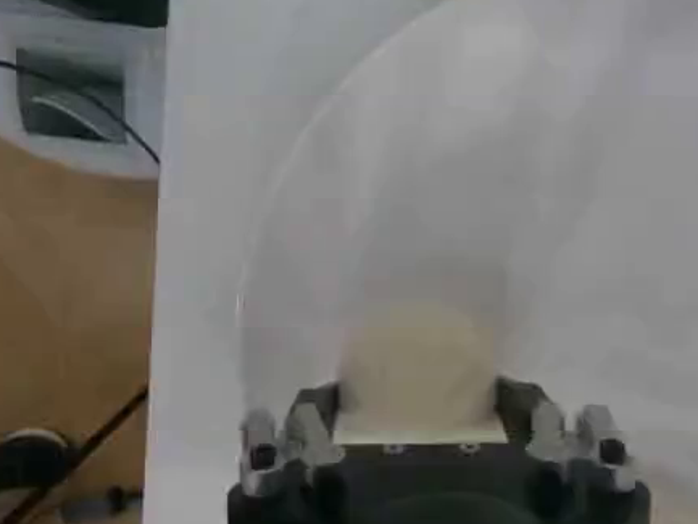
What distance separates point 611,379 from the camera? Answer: 22.2 centimetres.
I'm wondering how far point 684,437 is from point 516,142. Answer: 15.0 centimetres.
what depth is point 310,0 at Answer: 23.3 centimetres.
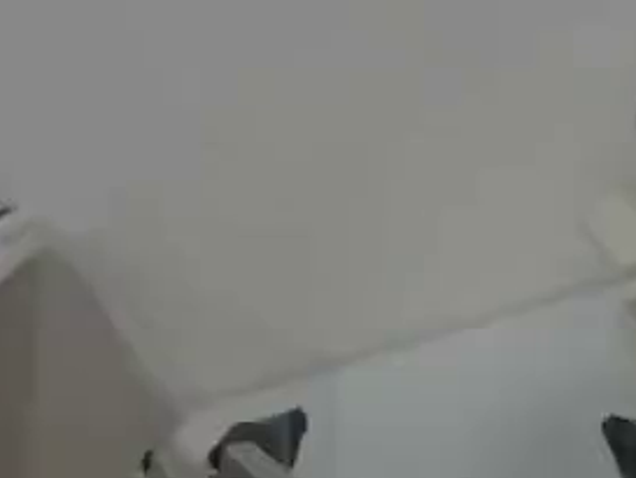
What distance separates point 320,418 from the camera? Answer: 65.3 centimetres.
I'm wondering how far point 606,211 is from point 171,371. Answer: 51.8 centimetres.
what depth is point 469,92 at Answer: 63.4 centimetres.
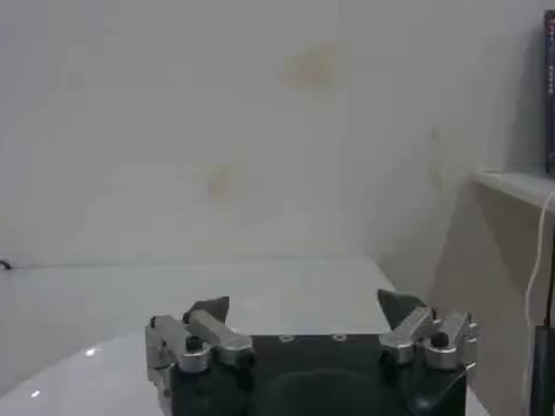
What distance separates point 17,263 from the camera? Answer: 61.8 centimetres.
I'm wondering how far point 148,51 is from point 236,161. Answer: 20.6 centimetres.
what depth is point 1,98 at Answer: 54.8 centimetres.
